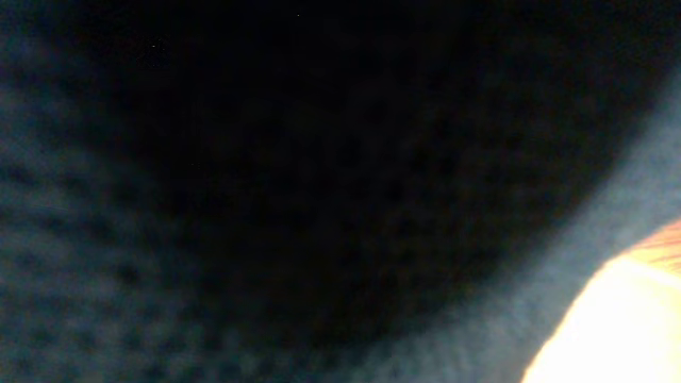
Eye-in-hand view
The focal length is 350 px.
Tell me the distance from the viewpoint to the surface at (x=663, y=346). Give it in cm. 23.4 cm
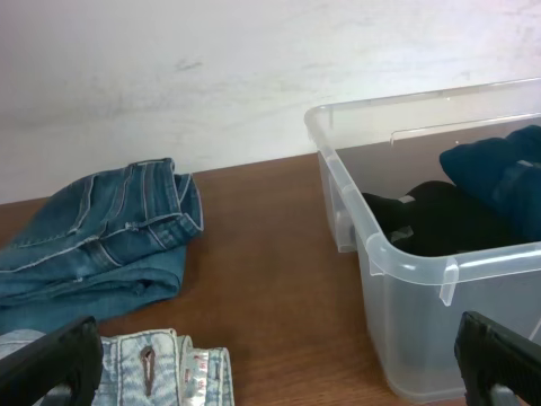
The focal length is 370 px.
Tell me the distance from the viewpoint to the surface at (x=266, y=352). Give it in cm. 29.4 cm
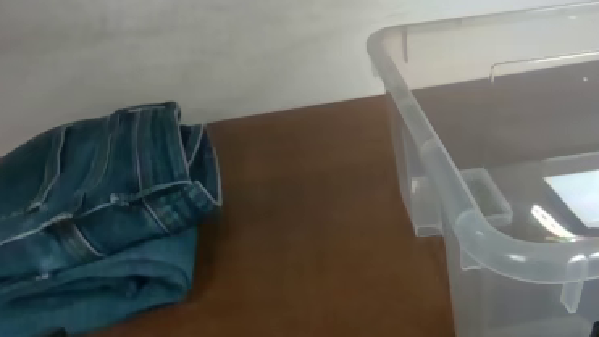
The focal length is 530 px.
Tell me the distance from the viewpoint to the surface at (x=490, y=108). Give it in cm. 41.6 cm
